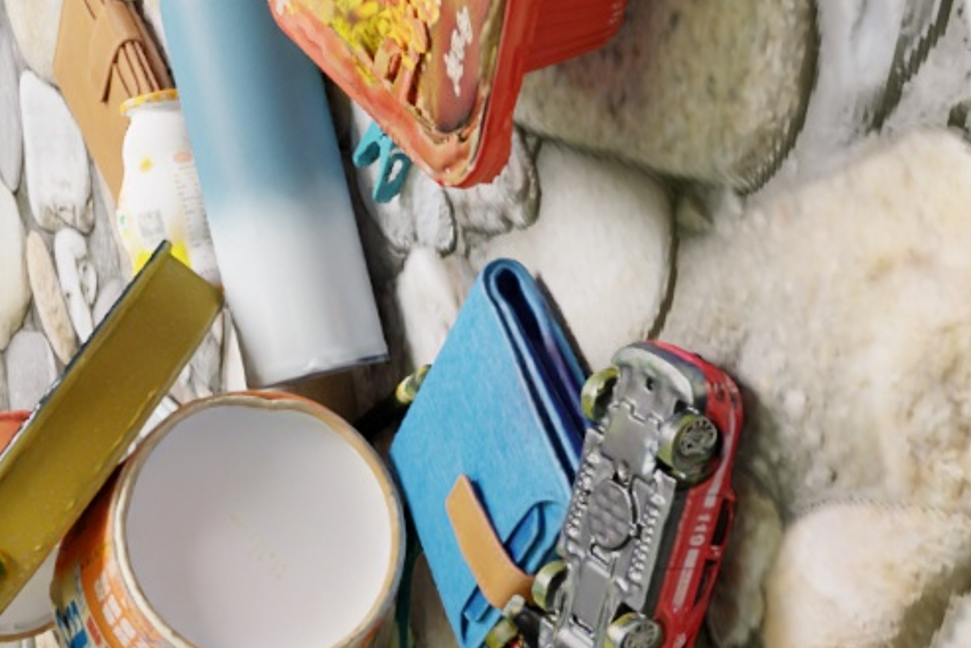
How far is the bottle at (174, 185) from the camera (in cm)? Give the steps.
Opposite edges: (168, 88), (210, 282)
Real span: about 9.7 cm
Span in pixels = sqrt((210 - 168)^2 + (282 - 88)^2) = 198 px
Focal length: about 1810 px
Depth = focal length * real span / span in pixels = 1810 * 9.7 / 198 = 88.7 cm
